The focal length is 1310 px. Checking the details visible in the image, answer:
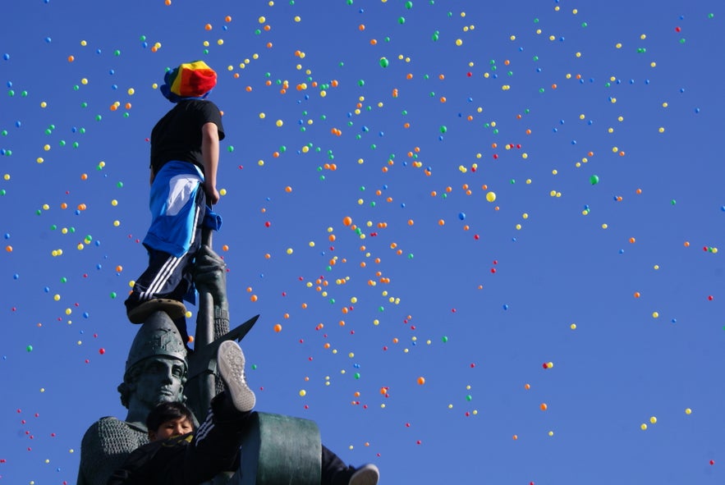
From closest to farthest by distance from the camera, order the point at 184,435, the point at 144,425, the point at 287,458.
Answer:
the point at 287,458, the point at 184,435, the point at 144,425

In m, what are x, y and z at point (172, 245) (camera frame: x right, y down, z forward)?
(-1.46, 0.03, 10.02)

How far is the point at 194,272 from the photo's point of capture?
10.3 meters

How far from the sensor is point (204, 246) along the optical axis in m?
10.5

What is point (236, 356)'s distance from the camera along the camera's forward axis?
6.55 m

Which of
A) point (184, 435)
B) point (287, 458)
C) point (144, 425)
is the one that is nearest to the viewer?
point (287, 458)

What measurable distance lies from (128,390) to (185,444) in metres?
2.44

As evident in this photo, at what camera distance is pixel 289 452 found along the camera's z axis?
20.0 ft

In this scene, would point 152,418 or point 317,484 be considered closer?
point 317,484

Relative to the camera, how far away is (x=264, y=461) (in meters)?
6.02

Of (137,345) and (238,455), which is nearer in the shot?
(238,455)

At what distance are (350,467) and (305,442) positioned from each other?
23.8 inches

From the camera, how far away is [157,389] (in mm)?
9469

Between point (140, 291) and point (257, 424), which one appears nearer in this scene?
point (257, 424)

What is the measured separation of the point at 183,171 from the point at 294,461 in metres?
4.75

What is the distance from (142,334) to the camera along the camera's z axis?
9.66 meters

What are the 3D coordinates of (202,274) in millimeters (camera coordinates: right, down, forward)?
(-1262, 252, 10297)

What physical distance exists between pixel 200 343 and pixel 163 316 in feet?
1.39

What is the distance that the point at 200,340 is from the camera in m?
10.1

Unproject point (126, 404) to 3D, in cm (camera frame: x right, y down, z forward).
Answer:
(-175, 120, 967)

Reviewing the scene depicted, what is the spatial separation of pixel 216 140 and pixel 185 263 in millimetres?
1069

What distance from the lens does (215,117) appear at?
10711 mm

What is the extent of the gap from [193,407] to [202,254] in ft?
4.11
